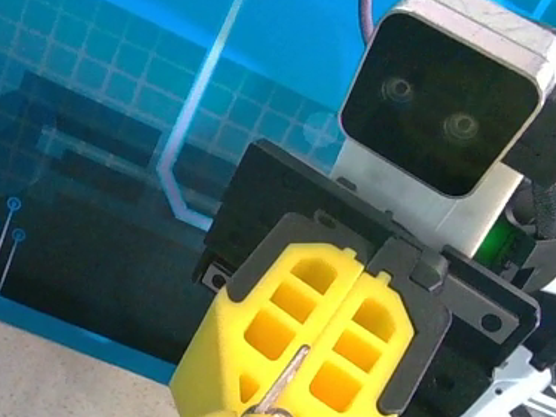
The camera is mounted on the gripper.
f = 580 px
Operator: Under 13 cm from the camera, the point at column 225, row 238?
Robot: no
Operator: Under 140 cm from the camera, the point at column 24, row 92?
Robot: yes
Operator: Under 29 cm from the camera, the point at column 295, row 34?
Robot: no
